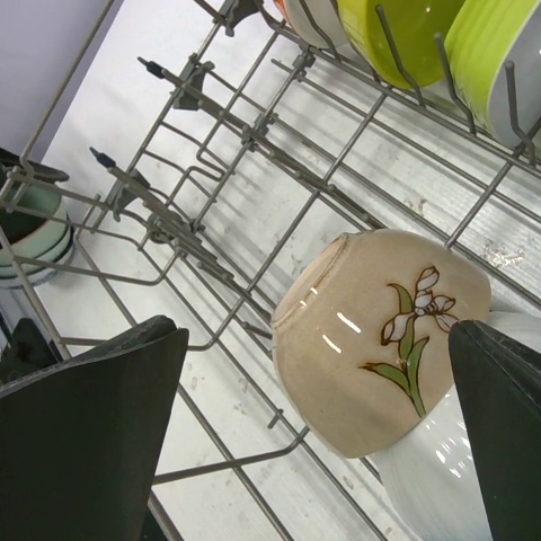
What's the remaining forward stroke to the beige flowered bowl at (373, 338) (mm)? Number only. 23
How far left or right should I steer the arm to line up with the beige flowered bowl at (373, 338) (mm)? right 23
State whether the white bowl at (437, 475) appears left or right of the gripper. right
